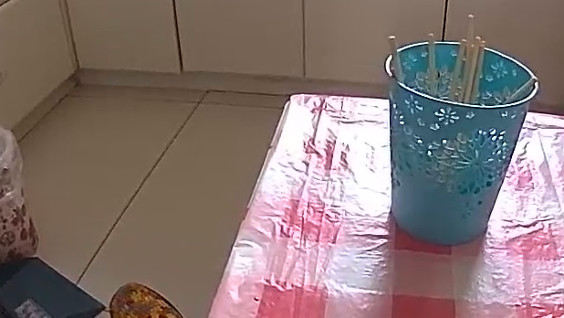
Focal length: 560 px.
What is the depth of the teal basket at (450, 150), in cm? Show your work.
Real size ≈ 11.2 cm
Edge pixels: (390, 145), (516, 141)
Apparent size = √((516 − 390)² + (145 − 141)²) = 126 px
Distance = focal length × real size ÷ apparent size = 560 × 11.2 ÷ 126 = 49.8 cm
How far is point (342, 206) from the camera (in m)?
0.575
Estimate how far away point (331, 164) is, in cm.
63.1
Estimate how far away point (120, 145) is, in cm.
145.5
